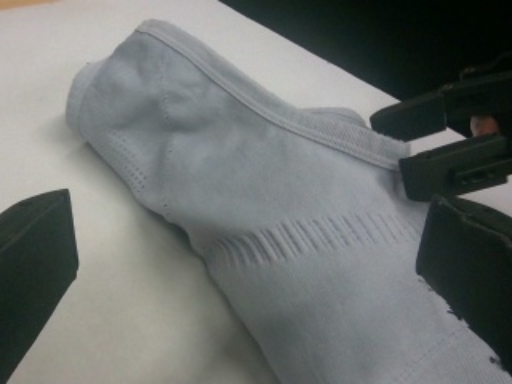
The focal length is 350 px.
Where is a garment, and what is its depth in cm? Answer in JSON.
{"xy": [260, 183], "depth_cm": 17.0}
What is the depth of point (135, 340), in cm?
16.8
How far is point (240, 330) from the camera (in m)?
0.182
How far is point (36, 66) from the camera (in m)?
0.295
